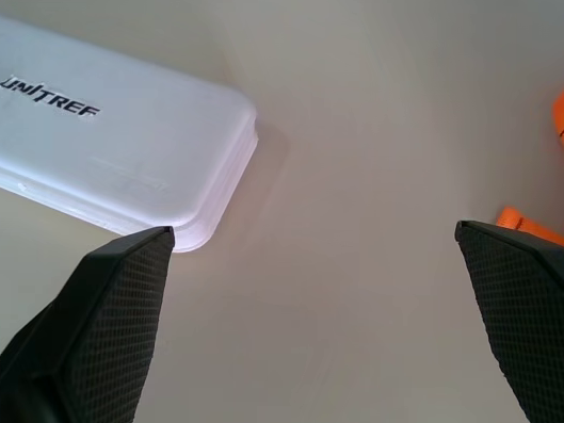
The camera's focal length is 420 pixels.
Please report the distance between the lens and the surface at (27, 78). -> Roughly 18.1cm.
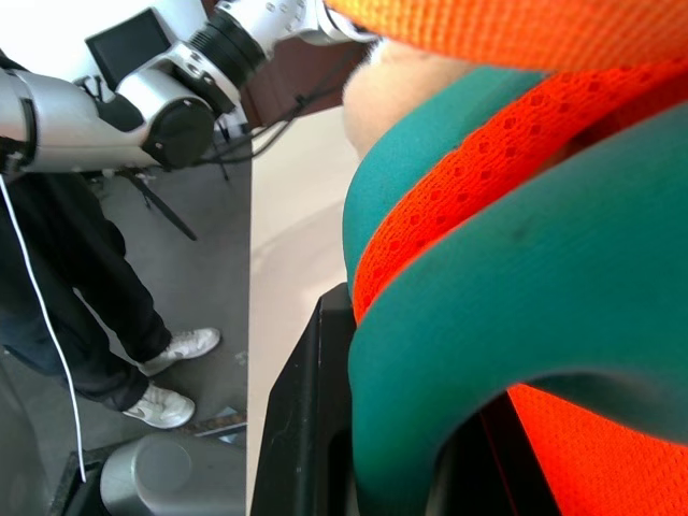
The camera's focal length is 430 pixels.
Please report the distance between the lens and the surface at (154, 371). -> Roughly 108.4cm.
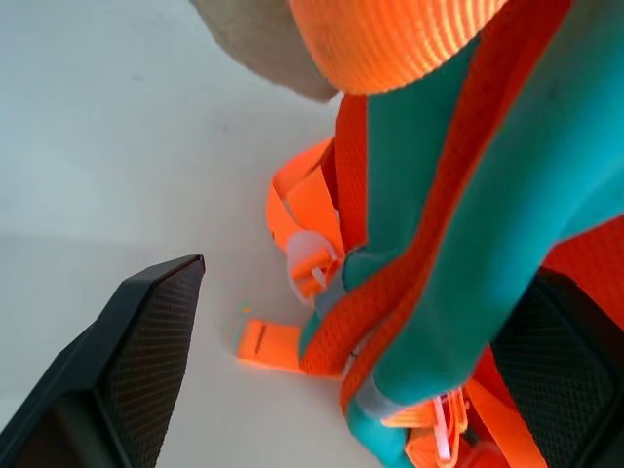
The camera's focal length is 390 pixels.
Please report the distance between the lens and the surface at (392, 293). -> Roughly 8.6cm.
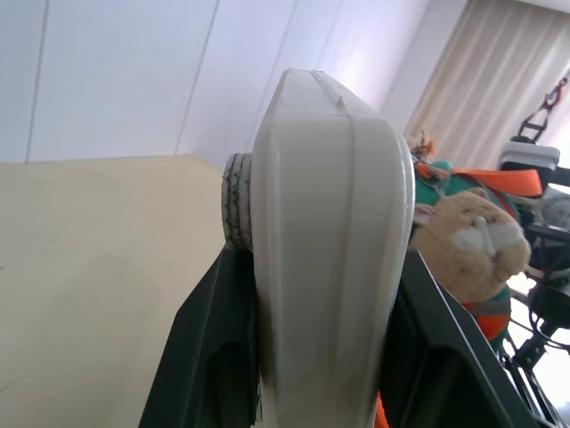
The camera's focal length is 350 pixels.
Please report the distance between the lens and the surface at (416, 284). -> Roughly 6.6cm.
